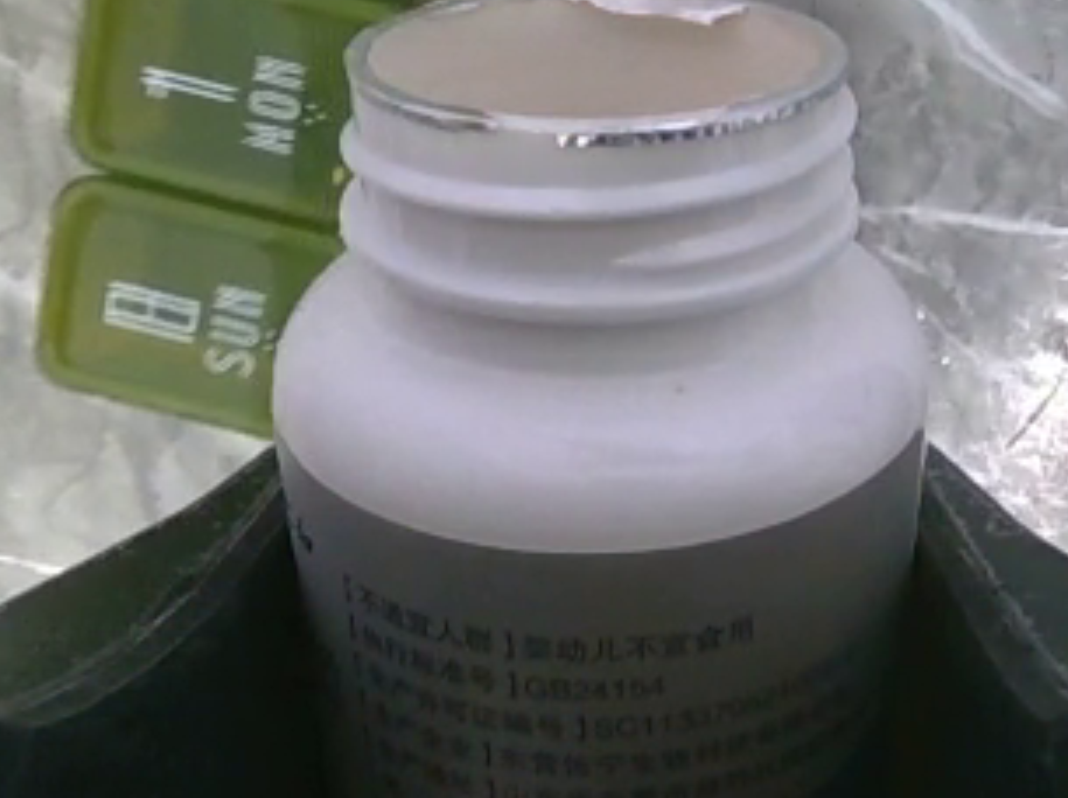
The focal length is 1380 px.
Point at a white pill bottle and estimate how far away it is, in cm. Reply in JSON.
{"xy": [604, 369], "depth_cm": 8.6}
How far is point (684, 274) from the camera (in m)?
0.08
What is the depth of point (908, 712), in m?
0.12
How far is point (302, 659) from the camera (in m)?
0.11
